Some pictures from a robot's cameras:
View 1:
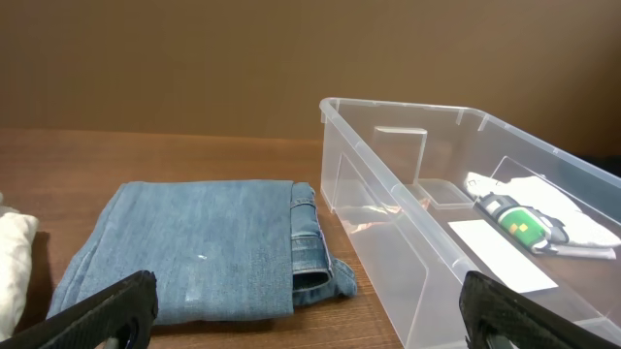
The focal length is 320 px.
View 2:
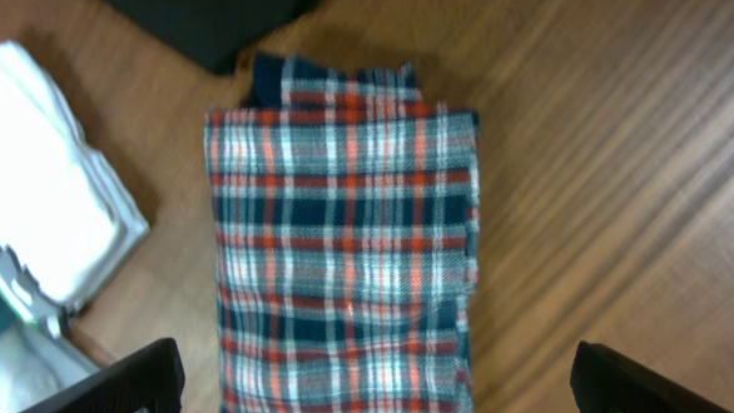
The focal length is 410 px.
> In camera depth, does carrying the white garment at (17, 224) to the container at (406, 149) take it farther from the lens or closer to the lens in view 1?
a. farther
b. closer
a.
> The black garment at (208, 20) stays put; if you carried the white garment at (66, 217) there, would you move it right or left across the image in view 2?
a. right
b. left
a.
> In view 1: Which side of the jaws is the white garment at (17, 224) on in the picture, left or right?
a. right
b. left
b.
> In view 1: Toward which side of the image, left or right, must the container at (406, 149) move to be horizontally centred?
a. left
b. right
a.
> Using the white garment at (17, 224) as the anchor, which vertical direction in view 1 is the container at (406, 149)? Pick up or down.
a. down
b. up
b.
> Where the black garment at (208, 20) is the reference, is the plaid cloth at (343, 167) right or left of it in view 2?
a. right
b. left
a.
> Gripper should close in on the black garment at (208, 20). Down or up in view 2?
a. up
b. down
a.
